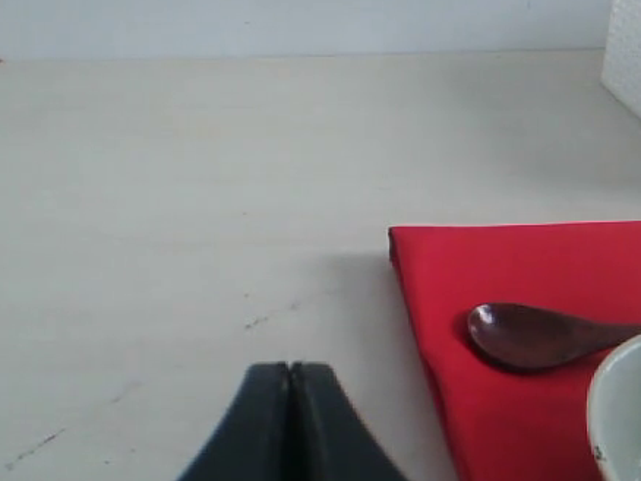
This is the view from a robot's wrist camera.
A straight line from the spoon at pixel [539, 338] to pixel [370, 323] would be 3.4 in long.
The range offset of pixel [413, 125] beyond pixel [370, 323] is 7.4 in.
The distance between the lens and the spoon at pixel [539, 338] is 14.1 in.
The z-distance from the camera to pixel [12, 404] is 13.6 in.
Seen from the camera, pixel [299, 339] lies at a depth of 15.0 in.
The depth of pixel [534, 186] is 19.8 in.
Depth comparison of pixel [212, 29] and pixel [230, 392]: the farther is pixel [212, 29].
